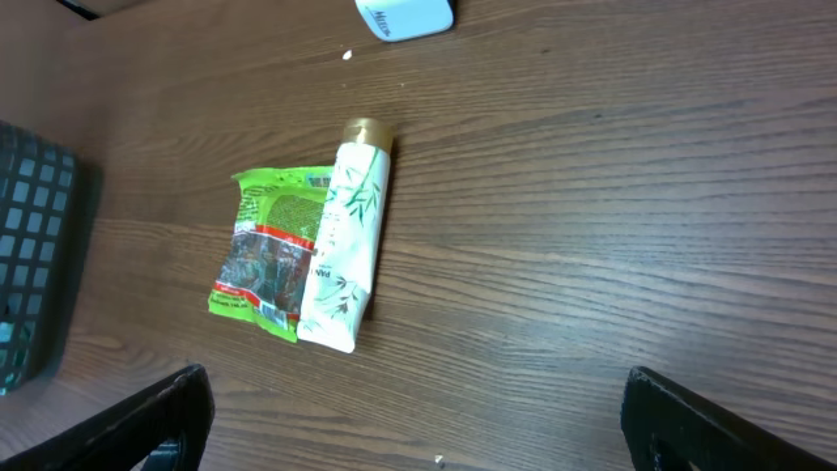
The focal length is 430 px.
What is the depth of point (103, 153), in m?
0.679
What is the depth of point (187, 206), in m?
0.552
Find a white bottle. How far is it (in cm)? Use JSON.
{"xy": [341, 275], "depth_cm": 36.9}
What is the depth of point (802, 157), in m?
0.274
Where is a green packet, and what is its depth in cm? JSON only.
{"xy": [259, 285], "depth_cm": 42.0}
